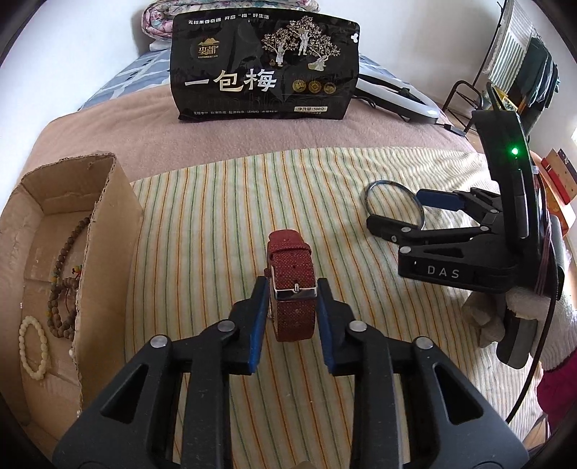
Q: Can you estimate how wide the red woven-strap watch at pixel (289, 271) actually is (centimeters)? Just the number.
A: 2.1
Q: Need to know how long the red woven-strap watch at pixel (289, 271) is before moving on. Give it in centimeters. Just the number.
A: 6.0
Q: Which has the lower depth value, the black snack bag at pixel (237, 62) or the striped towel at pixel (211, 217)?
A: striped towel
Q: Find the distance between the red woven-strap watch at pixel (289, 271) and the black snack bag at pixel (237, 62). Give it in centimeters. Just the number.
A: 24.5
